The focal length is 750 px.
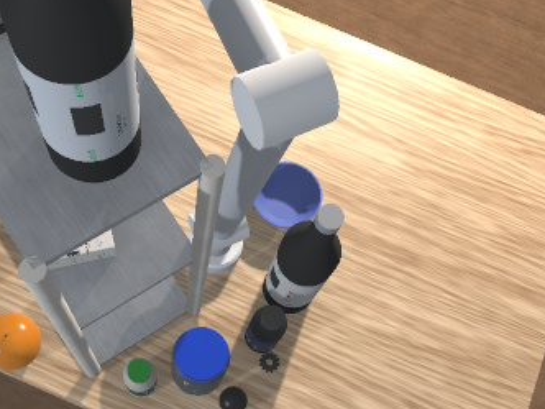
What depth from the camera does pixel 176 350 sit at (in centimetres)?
91.7

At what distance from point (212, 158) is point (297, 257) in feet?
1.00

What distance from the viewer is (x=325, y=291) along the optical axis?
1.10 metres

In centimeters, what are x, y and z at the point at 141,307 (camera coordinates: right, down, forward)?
(-18.5, 14.6, 104.9)

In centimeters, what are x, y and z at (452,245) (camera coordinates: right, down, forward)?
(27.3, 6.3, 115.9)

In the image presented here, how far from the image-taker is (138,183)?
0.60 m

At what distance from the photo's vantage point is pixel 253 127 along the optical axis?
58.9 centimetres

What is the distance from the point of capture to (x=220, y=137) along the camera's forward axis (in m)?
1.17

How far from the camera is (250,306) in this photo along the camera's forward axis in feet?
3.55

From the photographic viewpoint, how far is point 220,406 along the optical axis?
1.00 metres

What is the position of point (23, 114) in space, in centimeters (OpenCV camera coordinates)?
(-20.2, -7.3, 61.0)

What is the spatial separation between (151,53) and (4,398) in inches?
34.11

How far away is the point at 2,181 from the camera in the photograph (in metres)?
0.59

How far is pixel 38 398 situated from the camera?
63.30 inches
